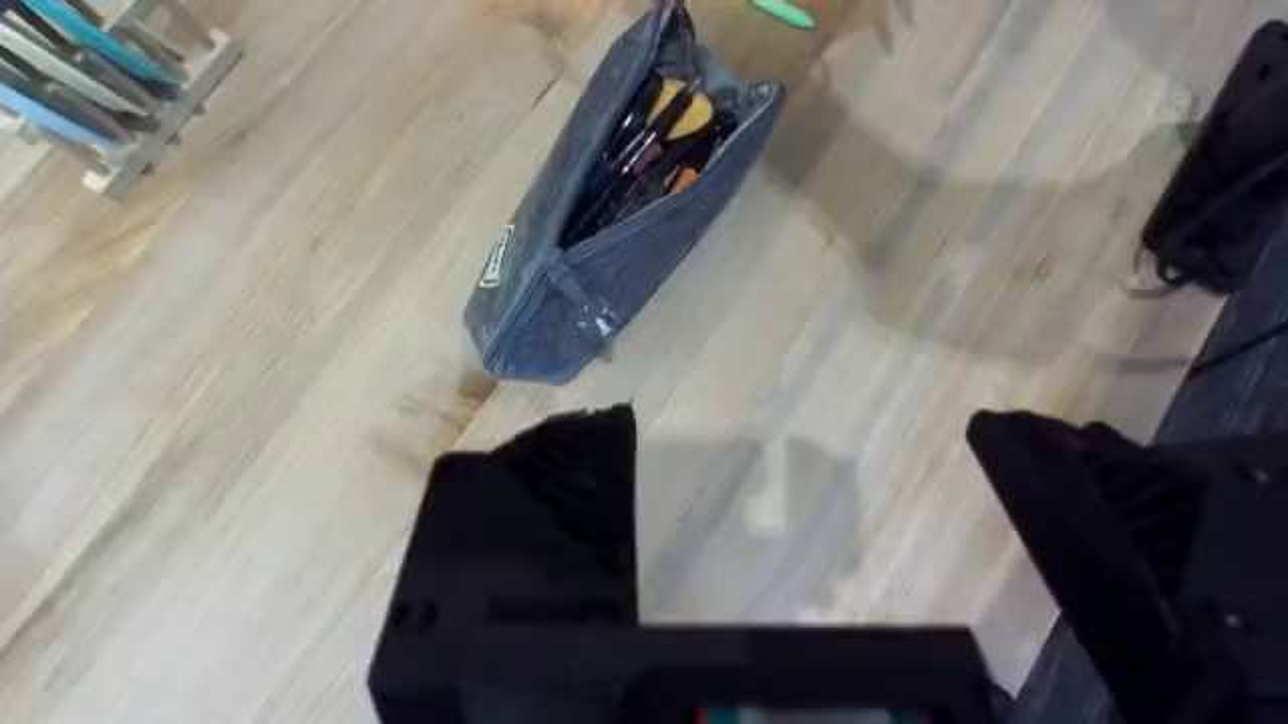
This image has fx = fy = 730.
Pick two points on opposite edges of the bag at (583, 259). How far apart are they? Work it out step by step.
Real size ≈ 23.4 cm
Edge pixels: (507, 378), (711, 60)
Apparent size = √((711 − 507)² + (378 − 60)²) = 378 px
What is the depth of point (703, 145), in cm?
45.3
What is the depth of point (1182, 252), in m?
0.476
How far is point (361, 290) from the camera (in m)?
0.454
